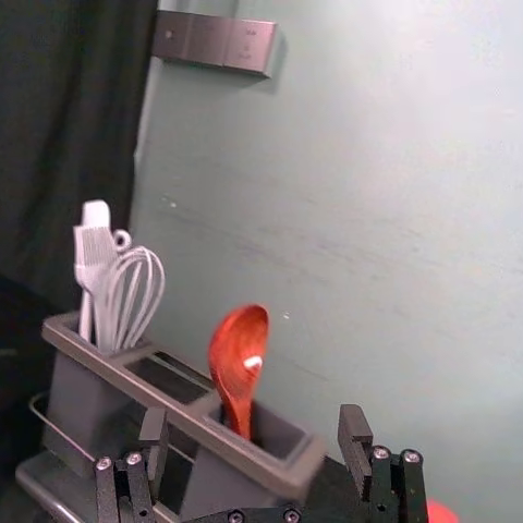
[INFO] length estimate for the spoon: 8 cm.
